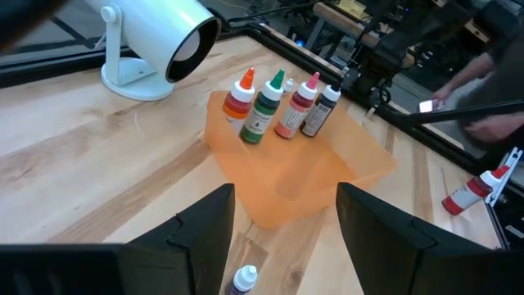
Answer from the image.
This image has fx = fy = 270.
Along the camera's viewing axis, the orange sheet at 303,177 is 41 centimeters out.
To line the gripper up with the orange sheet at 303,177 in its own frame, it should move 5 centimeters to the right and 12 centimeters down.
